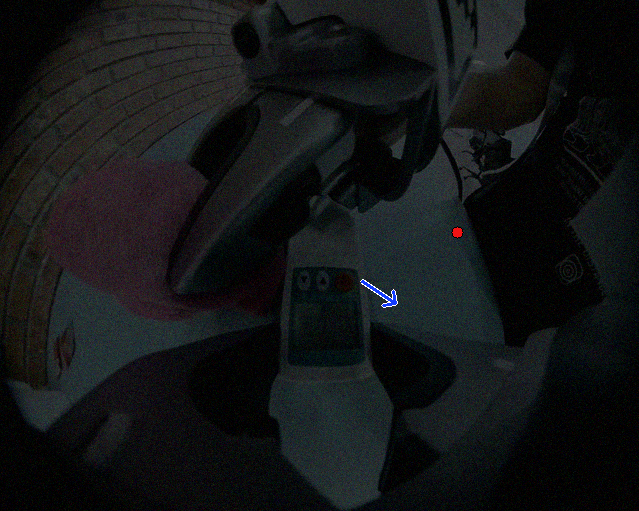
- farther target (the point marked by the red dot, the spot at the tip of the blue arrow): point marked by the red dot
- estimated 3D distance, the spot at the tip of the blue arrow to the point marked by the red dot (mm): 150
